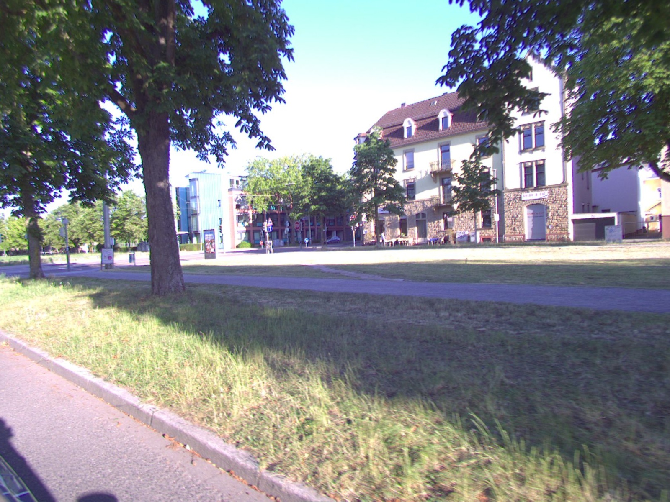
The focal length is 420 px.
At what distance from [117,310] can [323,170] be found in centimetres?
3222

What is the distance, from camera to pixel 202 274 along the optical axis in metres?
16.8

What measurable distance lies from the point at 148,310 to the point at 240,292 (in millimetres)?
2370

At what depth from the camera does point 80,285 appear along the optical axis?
15.1 meters

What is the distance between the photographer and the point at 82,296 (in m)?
11.4

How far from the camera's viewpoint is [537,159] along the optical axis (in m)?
39.4

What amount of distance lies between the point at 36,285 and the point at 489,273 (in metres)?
15.9

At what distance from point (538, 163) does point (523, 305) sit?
37.7m

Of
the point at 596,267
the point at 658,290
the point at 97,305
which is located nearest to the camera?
the point at 658,290

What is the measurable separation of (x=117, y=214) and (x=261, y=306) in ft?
220

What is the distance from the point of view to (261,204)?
72351 millimetres

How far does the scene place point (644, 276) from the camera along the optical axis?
31.2 ft

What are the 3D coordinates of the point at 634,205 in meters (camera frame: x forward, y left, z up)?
(47.44, -32.96, 4.93)

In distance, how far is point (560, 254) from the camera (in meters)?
18.1

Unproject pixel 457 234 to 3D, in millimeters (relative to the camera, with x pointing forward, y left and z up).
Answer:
(44458, -12895, 1680)

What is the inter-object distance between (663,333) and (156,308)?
767 cm

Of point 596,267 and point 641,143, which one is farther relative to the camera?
point 641,143

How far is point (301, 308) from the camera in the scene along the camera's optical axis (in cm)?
744

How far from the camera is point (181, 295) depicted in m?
9.22

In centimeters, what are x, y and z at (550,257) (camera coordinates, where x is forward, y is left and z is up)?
(1724, -870, -23)

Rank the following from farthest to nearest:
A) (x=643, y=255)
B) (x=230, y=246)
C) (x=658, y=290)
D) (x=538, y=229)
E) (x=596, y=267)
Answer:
(x=230, y=246), (x=538, y=229), (x=643, y=255), (x=596, y=267), (x=658, y=290)

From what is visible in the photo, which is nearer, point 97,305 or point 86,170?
point 97,305

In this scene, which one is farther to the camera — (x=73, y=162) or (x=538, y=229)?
(x=538, y=229)
